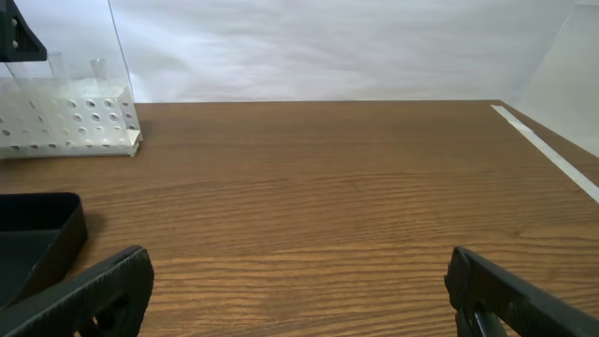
Query: Please tell me the depth of the white perforated plastic test-tube rack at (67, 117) as seen from the camera. (in cm) Round it.
Result: ~39 cm
Query: With respect to the gripper, is the white perforated plastic test-tube rack located on the left or on the right?
Result: left
